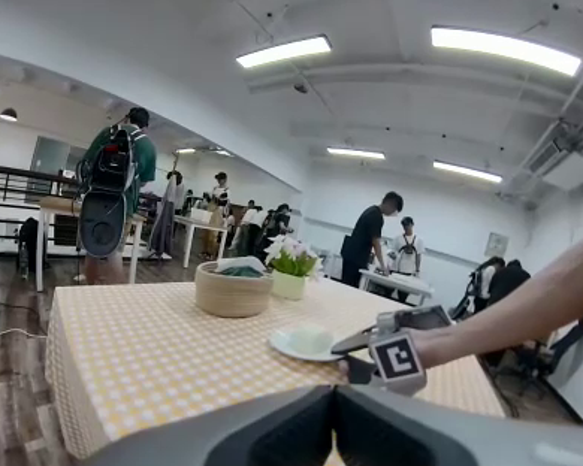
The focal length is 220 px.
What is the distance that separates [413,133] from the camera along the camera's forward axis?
3.722 meters

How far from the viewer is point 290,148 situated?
528.0 cm

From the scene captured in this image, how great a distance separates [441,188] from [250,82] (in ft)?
14.248

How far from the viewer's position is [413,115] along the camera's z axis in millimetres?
3296

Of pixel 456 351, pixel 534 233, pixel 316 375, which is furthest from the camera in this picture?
pixel 534 233

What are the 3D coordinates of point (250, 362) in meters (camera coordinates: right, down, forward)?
(-0.067, 0.190, 0.302)

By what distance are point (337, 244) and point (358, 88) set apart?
320.2 cm

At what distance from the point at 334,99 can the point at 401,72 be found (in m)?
1.353

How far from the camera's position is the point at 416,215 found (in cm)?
445.4

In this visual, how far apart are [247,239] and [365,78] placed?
374.7 cm

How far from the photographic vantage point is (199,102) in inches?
131.81

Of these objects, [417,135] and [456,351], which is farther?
[417,135]

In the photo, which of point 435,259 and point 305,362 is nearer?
point 305,362

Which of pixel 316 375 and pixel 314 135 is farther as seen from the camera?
pixel 314 135

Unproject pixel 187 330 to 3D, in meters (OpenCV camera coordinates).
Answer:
(-0.183, 0.161, 0.353)

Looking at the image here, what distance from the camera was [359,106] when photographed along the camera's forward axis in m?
3.662

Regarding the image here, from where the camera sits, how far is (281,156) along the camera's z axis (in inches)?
201.20

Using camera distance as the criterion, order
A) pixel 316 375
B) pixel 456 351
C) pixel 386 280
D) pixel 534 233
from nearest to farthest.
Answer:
pixel 456 351
pixel 316 375
pixel 386 280
pixel 534 233

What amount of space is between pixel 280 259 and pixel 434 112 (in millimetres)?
3782

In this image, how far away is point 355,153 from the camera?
4.173 metres

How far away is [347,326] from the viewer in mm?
555

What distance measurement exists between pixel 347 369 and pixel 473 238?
5094 mm

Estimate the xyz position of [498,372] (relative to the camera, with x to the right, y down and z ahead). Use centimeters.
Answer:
(247.0, 160.6, 167.9)
